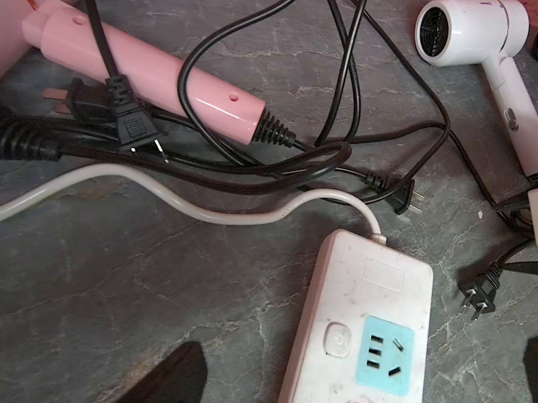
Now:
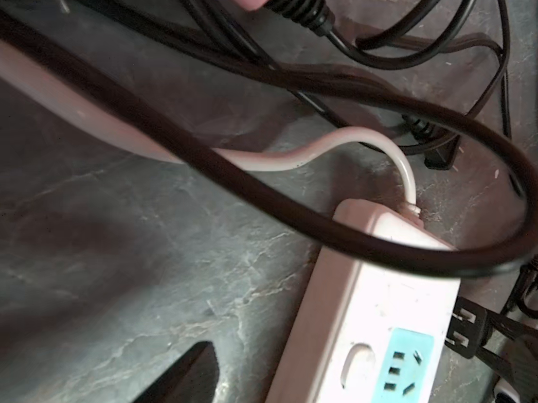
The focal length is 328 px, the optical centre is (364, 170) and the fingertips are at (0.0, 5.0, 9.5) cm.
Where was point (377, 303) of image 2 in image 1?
[345, 293]
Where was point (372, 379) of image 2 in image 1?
[352, 352]
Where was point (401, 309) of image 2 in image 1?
[370, 301]
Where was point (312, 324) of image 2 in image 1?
[304, 316]
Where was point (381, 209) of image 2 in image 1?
[339, 230]
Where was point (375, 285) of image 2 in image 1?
[342, 279]
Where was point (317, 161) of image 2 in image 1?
[302, 217]
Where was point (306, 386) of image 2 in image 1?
[297, 357]
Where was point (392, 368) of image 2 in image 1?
[372, 349]
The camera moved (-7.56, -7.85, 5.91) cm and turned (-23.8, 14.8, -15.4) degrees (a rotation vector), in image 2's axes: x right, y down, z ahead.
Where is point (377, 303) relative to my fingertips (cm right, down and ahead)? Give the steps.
Same point in image 1: (345, 293)
Lens distortion: small
Without the rotation = (345, 293) rotated by (23.8, -14.8, 15.4) degrees = (246, 134)
Shift in y = 134 - 303 = -169 px
Pixels from centre = 134 - 170 = -36 px
Depth = (focal length * move down - pixels from centre * move ahead) / shift = (328 * (-7.85) - (-36) * 5.91) / (-169) = (-2574.8 - (-212.76)) / (-169) = -2362.04 / (-169) = 14.0 cm
Right of the camera: about 0.5 cm
Down from the camera: about 5.3 cm
From the fingertips = (right, down, depth) - fingertips = (0.5, 5.3, 14.0) - (0.0, 5.0, 9.5) = (0.5, 0.3, 4.5) cm
Between the fingers? no
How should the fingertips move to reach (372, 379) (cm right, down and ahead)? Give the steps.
Same point in image 1: (352, 352)
Lens distortion: small
Without the rotation = (352, 352) rotated by (23.8, -14.8, 15.4) degrees = (243, 186)
Shift in y = 186 - 379 = -193 px
Pixels from centre = 186 - 170 = 16 px
Depth = (focal length * move down - pixels from centre * move ahead) / shift = (328 * (-7.85) - 16 * 5.91) / (-193) = (-2574.8 - 94.56) / (-193) = -2669.36 / (-193) = 13.8 cm
Right of the camera: about 0.3 cm
Down from the camera: about 8.3 cm
From the fingertips = (right, down, depth) - fingertips = (0.3, 8.3, 13.8) - (0.0, 5.0, 9.5) = (0.3, 3.3, 4.3) cm
Between the fingers? no
